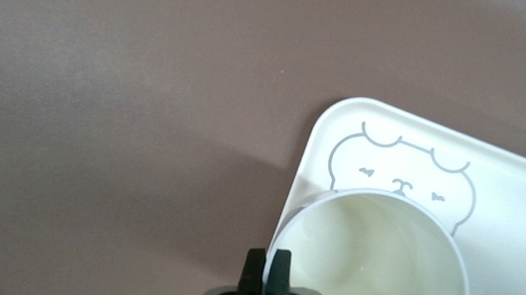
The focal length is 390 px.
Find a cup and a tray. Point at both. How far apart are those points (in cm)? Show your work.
Cup: pixel (367, 245), depth ≈ 20.9 cm
Tray: pixel (525, 223), depth ≈ 25.6 cm
Gap across the image ≈ 11.6 cm
Depth gap = 25.6 - 20.9 = 4.7 cm
Distance = √(gap across the image² + depth gap²) = √(11.6² + 4.7²) = 12.5 cm
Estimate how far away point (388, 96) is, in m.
0.258
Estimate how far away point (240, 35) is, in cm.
25.3
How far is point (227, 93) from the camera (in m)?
0.251
